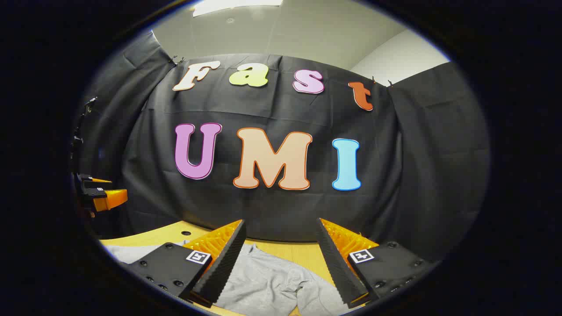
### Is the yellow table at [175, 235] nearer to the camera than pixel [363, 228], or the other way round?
The yellow table at [175, 235]

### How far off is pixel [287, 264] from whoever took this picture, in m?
Approx. 0.396 metres

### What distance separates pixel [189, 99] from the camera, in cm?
Approx. 57.4 centimetres

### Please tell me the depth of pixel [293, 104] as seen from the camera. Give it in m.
Approx. 0.760 metres

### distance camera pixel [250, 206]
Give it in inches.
Approx. 25.3 inches

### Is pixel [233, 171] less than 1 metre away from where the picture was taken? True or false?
True

